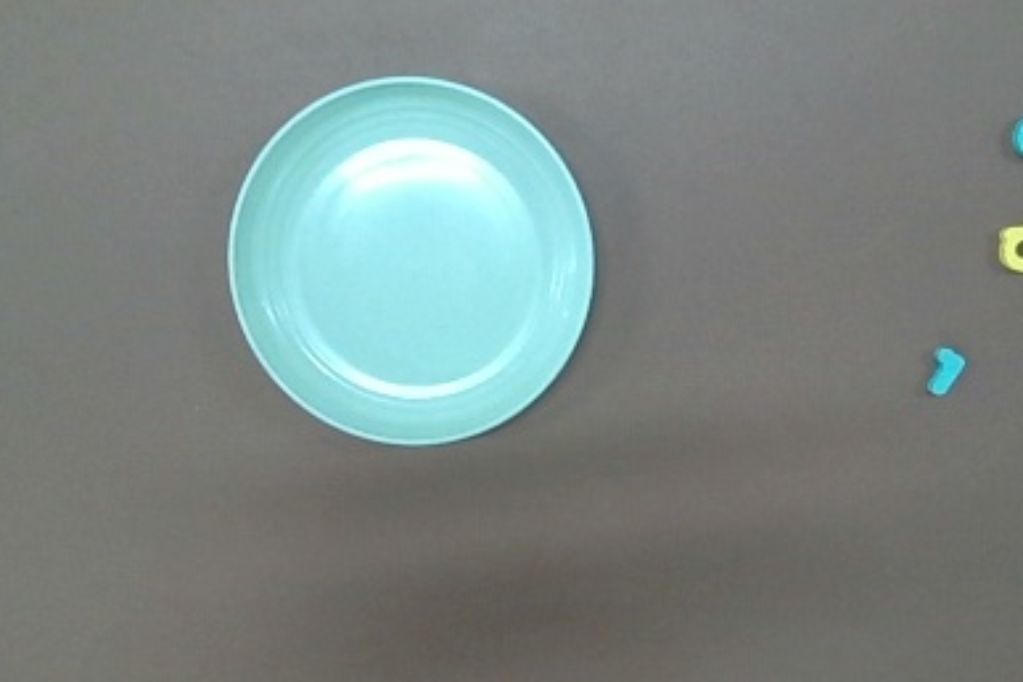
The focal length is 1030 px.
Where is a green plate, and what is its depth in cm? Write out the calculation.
Location: (411, 255)
Opposite edges: (280, 131), (540, 391)
Apparent size = √((540 - 280)² + (391 - 131)²) = 368 px
Real size ≈ 19.7 cm
Depth = focal length × real size / apparent size = 1030 × 19.7 / 368 = 55.1 cm
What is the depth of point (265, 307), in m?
0.564
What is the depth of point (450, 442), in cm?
57.0
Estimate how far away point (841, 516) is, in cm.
59.4
